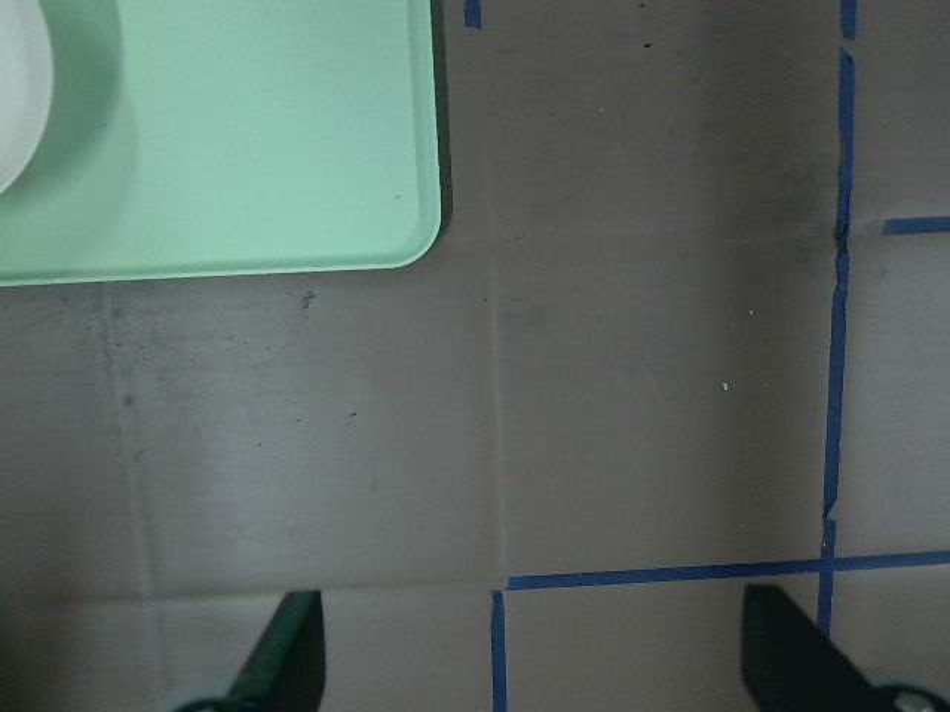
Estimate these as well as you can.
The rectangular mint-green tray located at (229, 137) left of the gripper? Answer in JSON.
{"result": true}
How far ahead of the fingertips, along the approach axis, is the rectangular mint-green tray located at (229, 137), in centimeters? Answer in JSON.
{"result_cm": 28.5}
